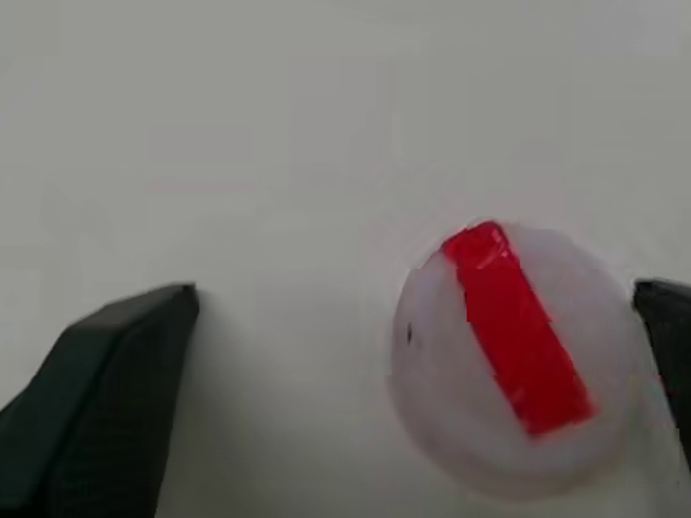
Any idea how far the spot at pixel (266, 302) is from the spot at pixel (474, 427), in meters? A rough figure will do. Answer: ~0.04 meters
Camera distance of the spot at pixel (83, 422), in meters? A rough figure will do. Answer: ~0.06 meters
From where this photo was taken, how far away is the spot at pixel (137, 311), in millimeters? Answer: ~82 millimeters
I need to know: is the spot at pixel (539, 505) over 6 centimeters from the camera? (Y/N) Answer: Y
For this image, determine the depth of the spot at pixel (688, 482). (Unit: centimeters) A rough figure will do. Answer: ~9 centimeters
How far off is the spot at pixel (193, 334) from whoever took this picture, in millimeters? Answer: ~102 millimeters
